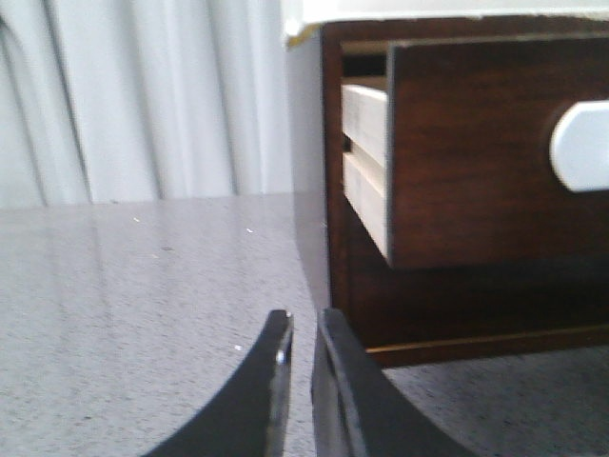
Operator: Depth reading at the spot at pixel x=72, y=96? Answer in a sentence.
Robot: I'd estimate 72.4 centimeters.
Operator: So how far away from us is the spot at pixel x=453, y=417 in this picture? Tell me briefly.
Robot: Approximately 26.3 centimeters.
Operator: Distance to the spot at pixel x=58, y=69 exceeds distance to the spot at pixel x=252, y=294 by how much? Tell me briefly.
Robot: 29.7 centimeters, approximately.
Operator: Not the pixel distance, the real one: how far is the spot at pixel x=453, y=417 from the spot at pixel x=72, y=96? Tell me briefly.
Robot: approx 69.8 centimeters
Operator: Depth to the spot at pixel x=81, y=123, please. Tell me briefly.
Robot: 73.5 centimeters from the camera.
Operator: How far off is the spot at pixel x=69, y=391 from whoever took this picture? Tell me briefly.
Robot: 30.2 centimeters, roughly.
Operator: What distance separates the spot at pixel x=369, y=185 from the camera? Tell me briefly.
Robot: 20.7 centimeters or so.
